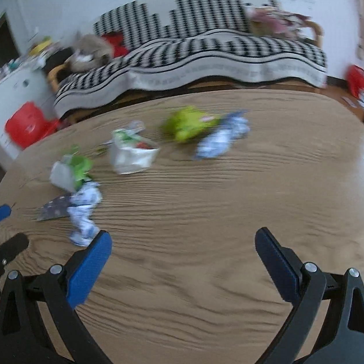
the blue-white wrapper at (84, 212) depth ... 21.2 cm.
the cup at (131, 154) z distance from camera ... 21.4 cm.
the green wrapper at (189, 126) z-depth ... 25.0 cm.
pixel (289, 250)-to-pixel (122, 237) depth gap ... 12.5 cm.
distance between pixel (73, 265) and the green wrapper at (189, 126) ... 22.8 cm.
